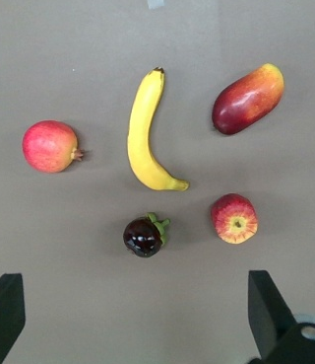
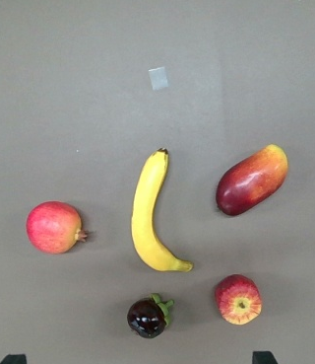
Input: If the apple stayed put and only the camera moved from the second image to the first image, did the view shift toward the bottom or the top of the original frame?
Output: the bottom
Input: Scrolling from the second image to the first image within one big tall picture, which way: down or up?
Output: down
